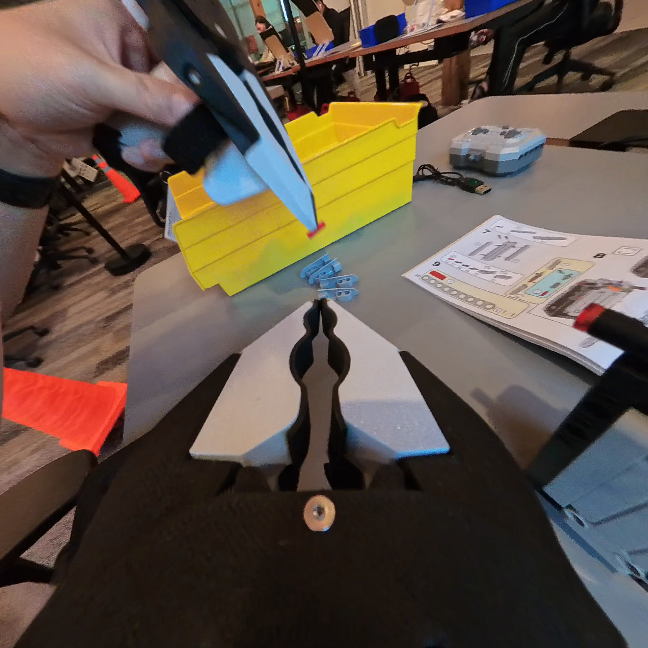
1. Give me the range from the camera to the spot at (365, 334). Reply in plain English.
The camera sees the spot at (365, 334) at a depth of 4.1 inches.
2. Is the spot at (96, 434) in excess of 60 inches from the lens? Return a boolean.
false
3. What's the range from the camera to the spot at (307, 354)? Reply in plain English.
The spot at (307, 354) is at a depth of 4.2 inches.
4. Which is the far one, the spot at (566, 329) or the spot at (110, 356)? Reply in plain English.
Of the spot at (566, 329) and the spot at (110, 356), the one with the larger depth is the spot at (110, 356).
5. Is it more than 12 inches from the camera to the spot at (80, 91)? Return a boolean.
false
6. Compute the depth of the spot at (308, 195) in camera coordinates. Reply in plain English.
The z-distance from the camera to the spot at (308, 195) is 7.2 inches.
